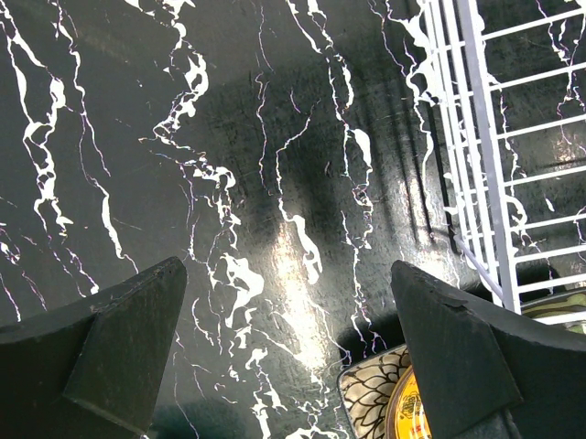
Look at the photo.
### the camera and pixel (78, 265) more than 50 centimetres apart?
no

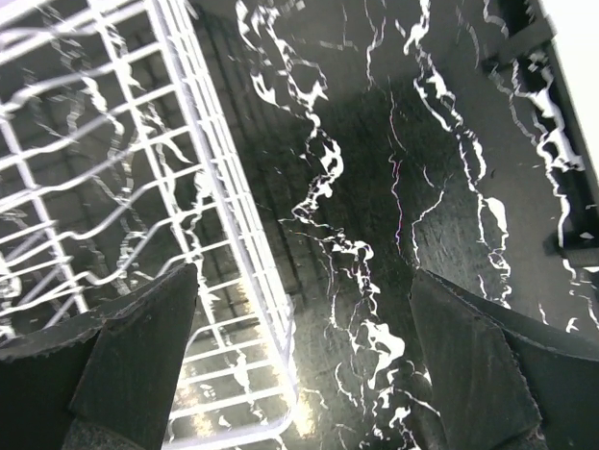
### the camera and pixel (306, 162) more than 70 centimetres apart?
no

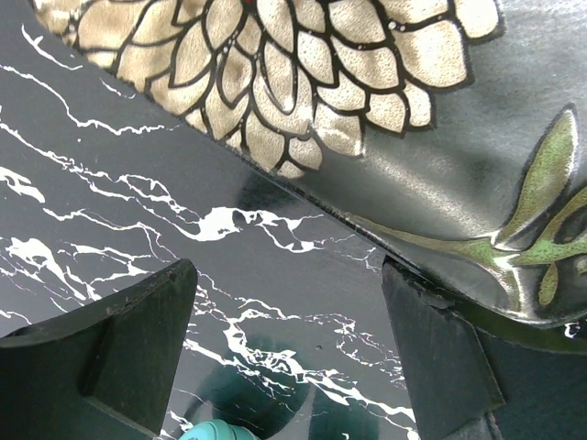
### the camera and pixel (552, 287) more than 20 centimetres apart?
no

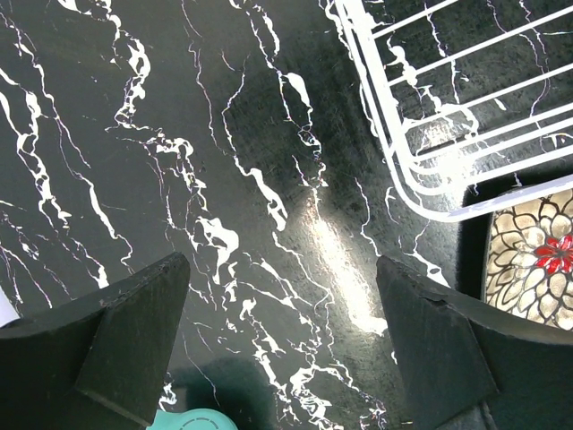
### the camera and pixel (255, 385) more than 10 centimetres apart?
yes

